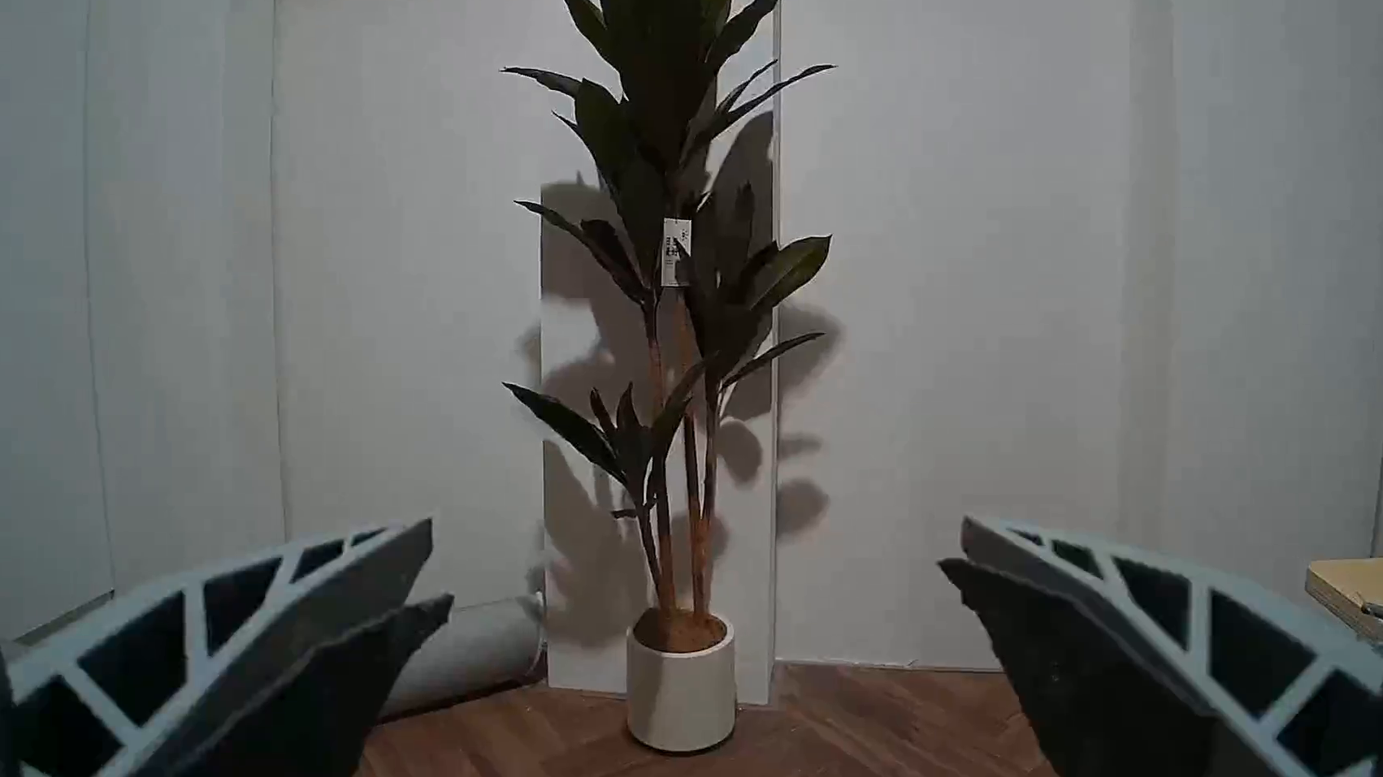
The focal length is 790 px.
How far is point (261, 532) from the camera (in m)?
1.902
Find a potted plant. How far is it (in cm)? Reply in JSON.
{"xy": [687, 257], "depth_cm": 146.5}
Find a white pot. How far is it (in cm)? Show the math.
Location: (679, 693)
Edges: (626, 689), (734, 686)
Size in pixels = sqrt((734 - 626)^2 + (689 - 686)^2) = 108 px
Physical size ≈ 21.2 cm
Distance = focal length * physical size / size in pixels = 790 * 21.2 / 108 = 155.1 cm
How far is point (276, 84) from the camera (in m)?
1.915
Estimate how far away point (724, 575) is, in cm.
167.0
